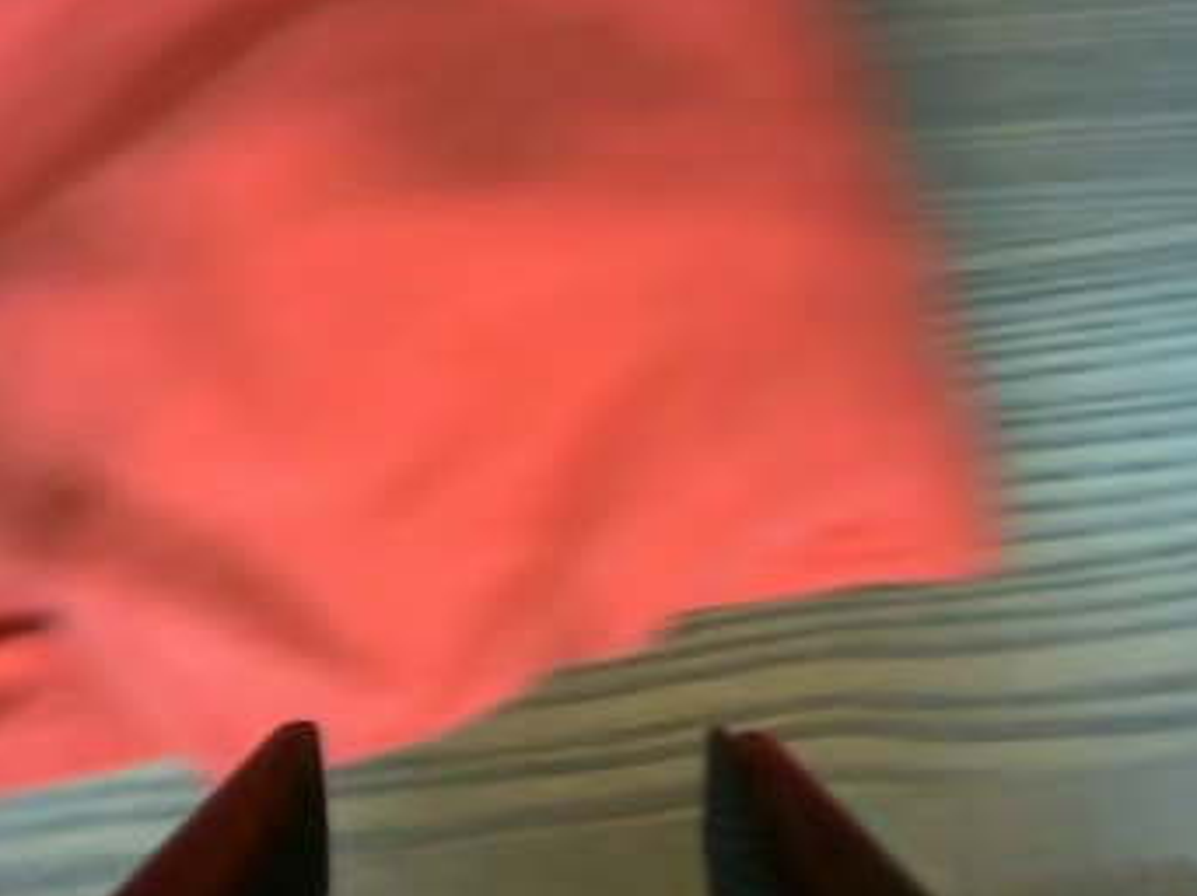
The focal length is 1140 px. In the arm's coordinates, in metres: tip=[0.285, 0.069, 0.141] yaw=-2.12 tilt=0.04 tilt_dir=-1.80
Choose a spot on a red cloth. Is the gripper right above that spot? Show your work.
Red cloth: pixel (183, 358)
Where the gripper would land: (519, 255)
Offset right in the picture ≈ -0.067 m
Offset up in the picture ≈ -0.022 m
Picture right, in the arm's axes = (cos(yaw), sin(yaw)) = (cos(-2.12), sin(-2.12)) = (-0.522, -0.853)
Picture up, in the arm's axes = (-sin(yaw), cos(yaw)) = (0.853, -0.522)
Move = offset right × picture right + offset up × picture up = -0.067 × (-0.522, -0.853) + (-0.022) × (0.853, -0.522) = (0.016, 0.069) m
Goal = tip + move = (0.285, 0.069) + (0.016, 0.069) = (0.301, 0.138) m
Distance to move = √(0.016² + 0.069²) = 0.071 m
Lined up (within 0.02 m)? 0.071 ≥ 0.02, so no
